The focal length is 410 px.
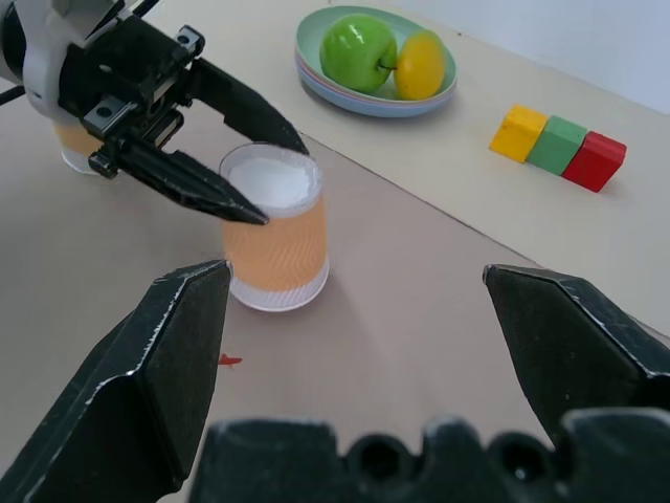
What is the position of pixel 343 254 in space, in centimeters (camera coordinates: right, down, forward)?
(1.2, 0.5, 32.6)

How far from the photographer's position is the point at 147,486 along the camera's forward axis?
0.06m

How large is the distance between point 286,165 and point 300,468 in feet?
0.66

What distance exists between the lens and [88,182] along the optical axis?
33.6 centimetres

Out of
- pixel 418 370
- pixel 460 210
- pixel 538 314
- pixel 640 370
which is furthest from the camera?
pixel 460 210

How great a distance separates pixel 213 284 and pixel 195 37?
19.0 centimetres

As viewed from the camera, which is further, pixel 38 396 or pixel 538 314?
pixel 38 396

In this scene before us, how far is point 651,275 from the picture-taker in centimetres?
35.7

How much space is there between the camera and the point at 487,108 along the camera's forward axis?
0.51m

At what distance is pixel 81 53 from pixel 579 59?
636 millimetres

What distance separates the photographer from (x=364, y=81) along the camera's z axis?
419 millimetres

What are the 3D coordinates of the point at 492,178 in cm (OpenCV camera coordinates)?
(16.4, -7.0, 41.7)

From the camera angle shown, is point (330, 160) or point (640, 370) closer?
point (640, 370)

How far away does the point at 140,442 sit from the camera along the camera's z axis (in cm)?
6.2

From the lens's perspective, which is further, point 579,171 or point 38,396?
point 579,171

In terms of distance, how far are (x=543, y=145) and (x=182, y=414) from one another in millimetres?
452

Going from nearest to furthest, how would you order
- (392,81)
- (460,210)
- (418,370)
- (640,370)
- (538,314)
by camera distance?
(640,370) < (538,314) < (418,370) < (460,210) < (392,81)

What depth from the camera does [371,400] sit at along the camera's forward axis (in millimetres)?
251

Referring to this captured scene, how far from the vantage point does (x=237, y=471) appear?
44 mm

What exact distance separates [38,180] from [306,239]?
0.24m

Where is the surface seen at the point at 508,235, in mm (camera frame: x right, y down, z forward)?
(158, -11, 366)

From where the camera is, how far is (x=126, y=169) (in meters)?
0.19

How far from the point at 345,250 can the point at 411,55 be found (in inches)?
9.15
